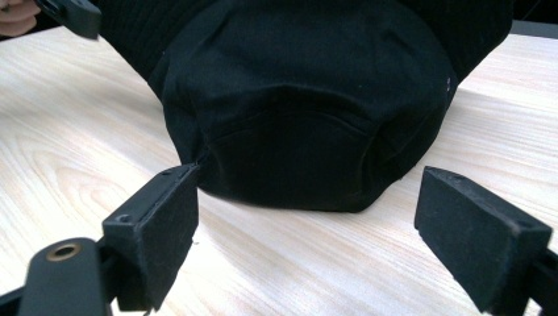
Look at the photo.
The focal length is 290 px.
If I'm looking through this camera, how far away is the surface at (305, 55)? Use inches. 6 in or so.
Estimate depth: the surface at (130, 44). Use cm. I'd estimate 22 cm.
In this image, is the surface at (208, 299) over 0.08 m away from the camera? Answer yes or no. Yes.
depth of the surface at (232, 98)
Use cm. Somewhere near 15 cm.
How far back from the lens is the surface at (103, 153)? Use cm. 25 cm, roughly.
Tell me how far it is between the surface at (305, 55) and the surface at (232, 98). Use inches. They're about 2 in apart.
